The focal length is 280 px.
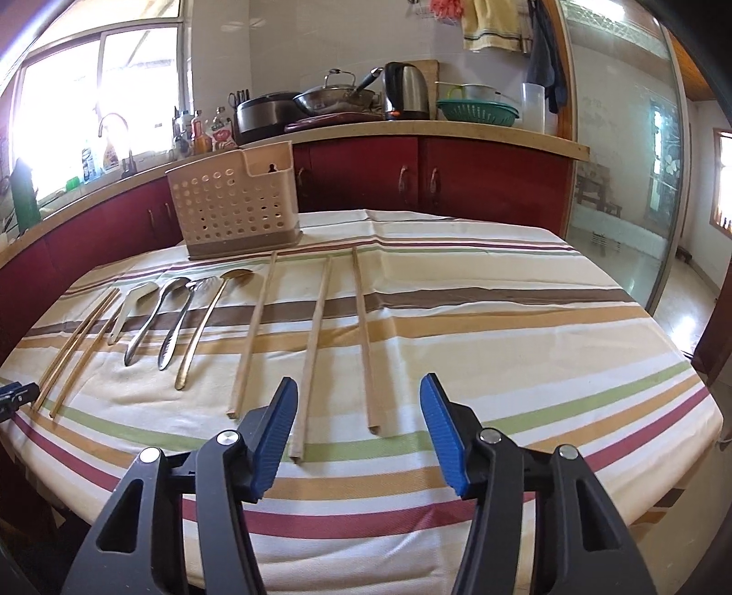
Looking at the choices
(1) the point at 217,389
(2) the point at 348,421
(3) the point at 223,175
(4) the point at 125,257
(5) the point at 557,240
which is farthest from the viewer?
(4) the point at 125,257

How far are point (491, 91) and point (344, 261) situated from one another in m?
0.940

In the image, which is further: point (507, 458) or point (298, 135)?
point (298, 135)

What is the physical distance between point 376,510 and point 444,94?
44.62 inches

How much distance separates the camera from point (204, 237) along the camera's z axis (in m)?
0.359

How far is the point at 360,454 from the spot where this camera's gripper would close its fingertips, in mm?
35

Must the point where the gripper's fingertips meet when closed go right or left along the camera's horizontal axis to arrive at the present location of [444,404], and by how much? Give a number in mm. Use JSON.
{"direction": "right", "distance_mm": 30}

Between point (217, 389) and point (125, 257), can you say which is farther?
point (125, 257)

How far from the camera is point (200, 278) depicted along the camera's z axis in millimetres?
318

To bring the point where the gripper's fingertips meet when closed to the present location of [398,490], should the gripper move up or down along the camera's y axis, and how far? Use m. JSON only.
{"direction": "down", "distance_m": 0.046}

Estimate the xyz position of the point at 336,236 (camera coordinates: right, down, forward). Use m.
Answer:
(-0.029, -0.110, 0.389)

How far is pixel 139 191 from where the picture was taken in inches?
24.30

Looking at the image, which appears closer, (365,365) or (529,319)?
(365,365)

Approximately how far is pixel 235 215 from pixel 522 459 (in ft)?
1.287

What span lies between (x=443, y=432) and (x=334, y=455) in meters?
0.068

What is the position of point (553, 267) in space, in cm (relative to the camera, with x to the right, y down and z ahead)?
(25.2, -5.9, 29.2)

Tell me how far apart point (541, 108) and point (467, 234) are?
2.437 ft

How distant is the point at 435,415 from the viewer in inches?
3.85

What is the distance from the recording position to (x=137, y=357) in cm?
19.7

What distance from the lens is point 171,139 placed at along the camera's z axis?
105.8 centimetres

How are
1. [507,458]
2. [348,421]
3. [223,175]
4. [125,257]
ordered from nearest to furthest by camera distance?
[507,458] → [348,421] → [223,175] → [125,257]

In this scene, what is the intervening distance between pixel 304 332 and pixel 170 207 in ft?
2.846

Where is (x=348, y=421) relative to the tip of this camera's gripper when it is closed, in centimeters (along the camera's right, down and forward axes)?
(-0.6, 2.3, 1.8)

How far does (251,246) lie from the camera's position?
368 millimetres

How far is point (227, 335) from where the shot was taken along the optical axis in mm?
218

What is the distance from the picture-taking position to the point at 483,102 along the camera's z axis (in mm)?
627

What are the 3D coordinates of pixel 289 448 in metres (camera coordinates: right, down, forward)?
(-0.036, 0.071, 0.133)
